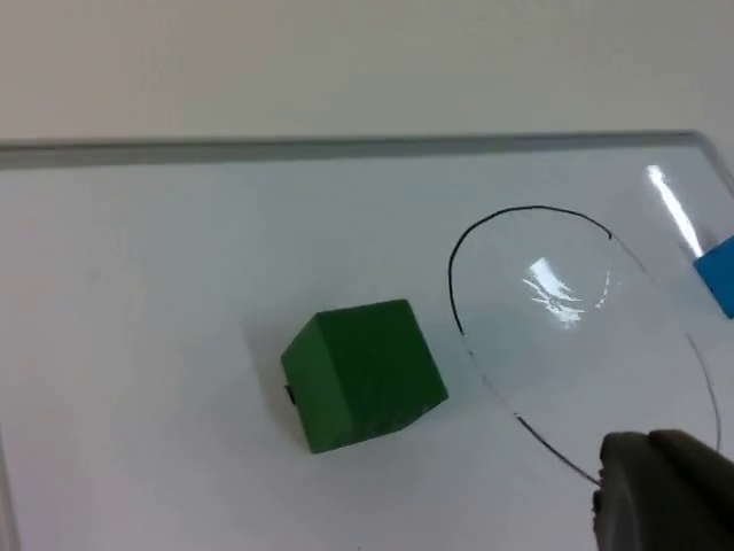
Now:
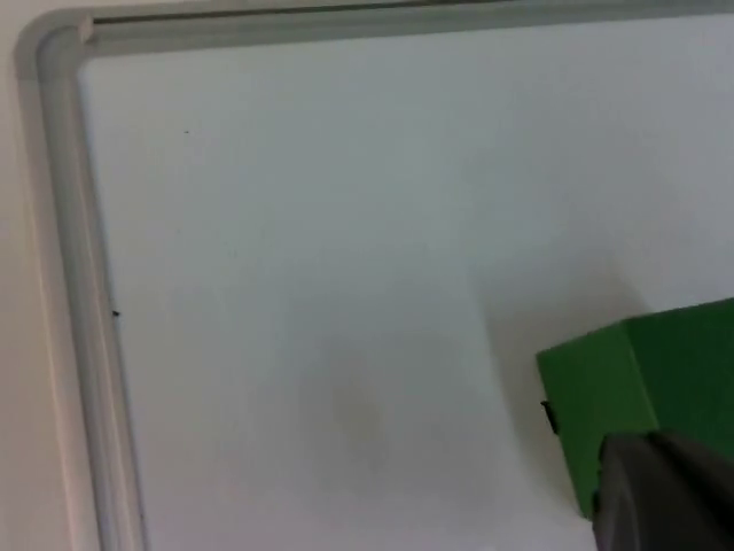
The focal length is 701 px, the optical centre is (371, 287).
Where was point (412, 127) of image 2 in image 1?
[192, 217]
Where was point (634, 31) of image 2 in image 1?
[340, 162]
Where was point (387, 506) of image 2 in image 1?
[179, 455]
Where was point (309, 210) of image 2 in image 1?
[120, 268]
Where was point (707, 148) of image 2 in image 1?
[388, 233]
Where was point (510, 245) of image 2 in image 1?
[262, 290]
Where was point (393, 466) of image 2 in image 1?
[183, 429]
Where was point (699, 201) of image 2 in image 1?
[384, 264]
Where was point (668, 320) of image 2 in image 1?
[340, 311]
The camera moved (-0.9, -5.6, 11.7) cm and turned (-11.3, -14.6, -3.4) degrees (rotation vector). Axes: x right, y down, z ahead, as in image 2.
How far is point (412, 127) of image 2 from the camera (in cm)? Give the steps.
Match in image 1: (192, 217)
Lens distortion: small
Without the rotation = (192, 217) rotated by (11.3, 14.6, 3.4) degrees = (380, 71)
Parallax in y = 71 − 127 = -56 px
Pixels from centre = 71 − 287 = -216 px
Depth = (focal length × move down − pixels from centre × move ahead) ÷ parallax = (701 × (-5.6) − (-216) × 11.7) ÷ (-56) = (-3925.6 − (-2527.2)) ÷ (-56) = -1398.4 ÷ (-56) = 25.0 cm
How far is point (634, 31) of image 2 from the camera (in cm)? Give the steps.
Match in image 1: (340, 162)
Lens distortion: small
Without the rotation = (340, 162) rotated by (11.3, 14.6, 3.4) degrees = (537, 10)
Parallax in x = 537 − 634 = -97 px
Pixels from centre = 537 − 371 = 166 px
Depth = (focal length × move right − pixels from centre × move ahead) ÷ parallax = (701 × (-0.9) − 166 × 11.7) ÷ (-97) = (-630.9 − 1942.2) ÷ (-97) = -2573.1 ÷ (-97) = 26.5 cm
